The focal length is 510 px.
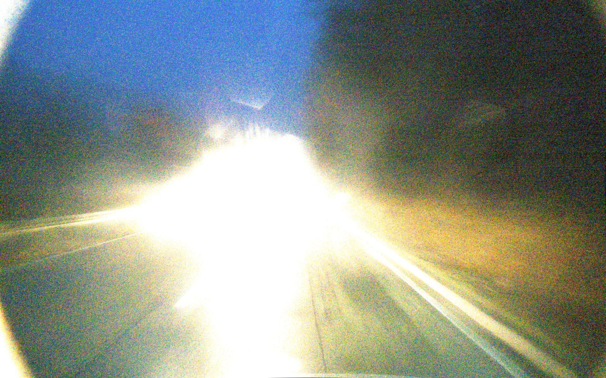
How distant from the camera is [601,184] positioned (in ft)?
32.9

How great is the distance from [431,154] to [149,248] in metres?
15.2

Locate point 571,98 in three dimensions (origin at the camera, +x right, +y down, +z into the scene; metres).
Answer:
(6.33, -2.02, 12.25)

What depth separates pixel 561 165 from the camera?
12496mm

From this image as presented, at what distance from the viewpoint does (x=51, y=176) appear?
24.3 metres

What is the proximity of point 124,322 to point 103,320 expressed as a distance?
1.04ft

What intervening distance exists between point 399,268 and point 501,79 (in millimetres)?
10424

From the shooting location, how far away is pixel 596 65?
11577mm

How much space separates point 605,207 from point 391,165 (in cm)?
3088

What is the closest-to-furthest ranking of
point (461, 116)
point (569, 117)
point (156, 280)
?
point (156, 280)
point (569, 117)
point (461, 116)

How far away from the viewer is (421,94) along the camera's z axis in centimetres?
2594

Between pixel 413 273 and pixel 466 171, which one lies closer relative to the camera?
pixel 413 273

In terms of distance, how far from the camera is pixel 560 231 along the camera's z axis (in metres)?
9.22

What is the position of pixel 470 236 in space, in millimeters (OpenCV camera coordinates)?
(3928, 1153, 12295)

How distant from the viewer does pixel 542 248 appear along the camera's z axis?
9.17 metres

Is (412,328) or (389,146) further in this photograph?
(389,146)

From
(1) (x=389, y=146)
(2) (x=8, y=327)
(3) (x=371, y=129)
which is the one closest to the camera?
(2) (x=8, y=327)

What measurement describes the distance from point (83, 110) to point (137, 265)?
53.3 m

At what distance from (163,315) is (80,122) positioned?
57548 millimetres

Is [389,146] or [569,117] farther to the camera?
[389,146]

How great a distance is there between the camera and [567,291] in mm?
7233

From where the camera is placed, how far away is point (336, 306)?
6948 millimetres

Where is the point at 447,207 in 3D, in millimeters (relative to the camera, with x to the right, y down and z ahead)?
(4532, 670, 16539)
